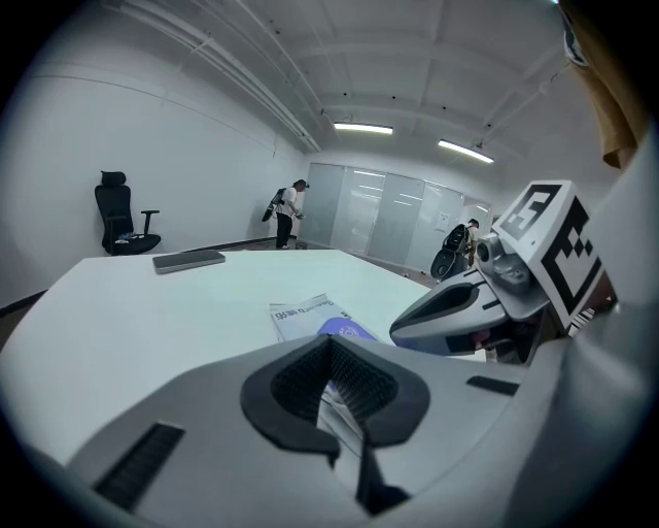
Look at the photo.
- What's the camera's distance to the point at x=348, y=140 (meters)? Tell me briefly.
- The depth of the point at x=348, y=140 is 3.700 m.
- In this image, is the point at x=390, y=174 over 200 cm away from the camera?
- yes
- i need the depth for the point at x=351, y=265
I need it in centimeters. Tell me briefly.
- In camera coordinates, the point at x=351, y=265 has a depth of 54.9 cm.
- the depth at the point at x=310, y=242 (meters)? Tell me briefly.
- The point at x=310, y=242 appears at a camera distance of 4.720 m.
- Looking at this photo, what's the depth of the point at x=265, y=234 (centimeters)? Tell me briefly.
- The point at x=265, y=234 sits 364.8 cm from the camera.
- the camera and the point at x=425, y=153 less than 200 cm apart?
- no
